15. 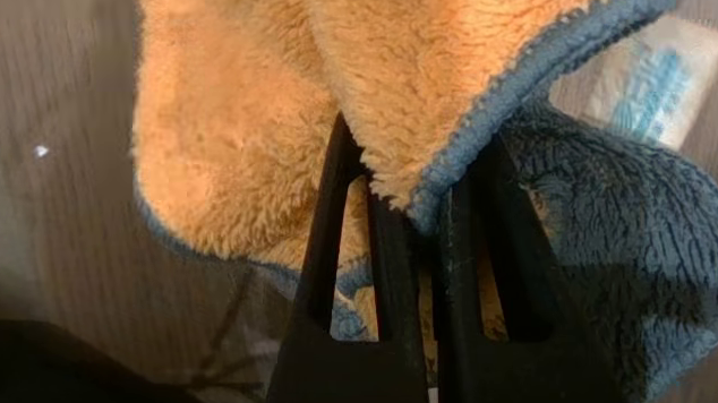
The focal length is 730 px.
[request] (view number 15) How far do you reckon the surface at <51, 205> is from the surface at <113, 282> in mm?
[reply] roughly 71 mm
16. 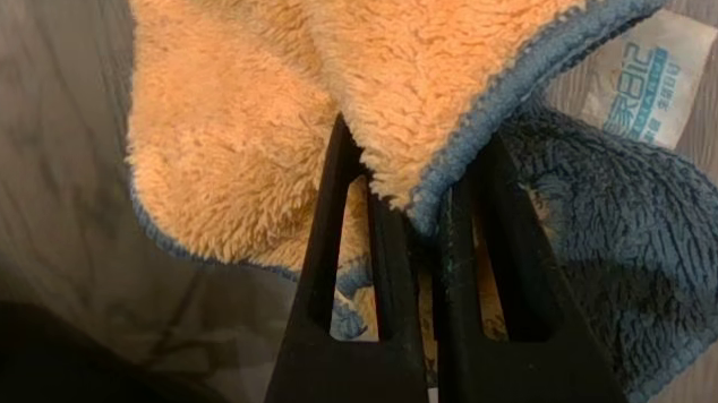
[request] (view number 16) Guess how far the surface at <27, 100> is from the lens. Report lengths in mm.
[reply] It's 476 mm away.
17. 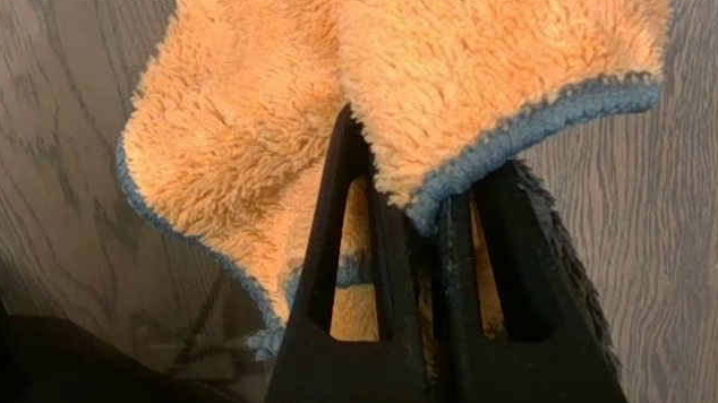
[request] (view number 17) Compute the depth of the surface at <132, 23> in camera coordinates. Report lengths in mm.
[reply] Roughly 449 mm.
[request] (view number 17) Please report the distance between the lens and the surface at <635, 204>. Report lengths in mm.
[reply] The surface at <635, 204> sits about 481 mm away.
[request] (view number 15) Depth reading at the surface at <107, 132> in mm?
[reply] Depth: 475 mm.
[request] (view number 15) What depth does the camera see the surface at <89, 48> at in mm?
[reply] 446 mm or so.
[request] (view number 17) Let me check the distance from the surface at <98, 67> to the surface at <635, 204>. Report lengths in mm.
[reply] Just about 361 mm.
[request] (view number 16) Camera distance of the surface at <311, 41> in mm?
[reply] Close to 122 mm.
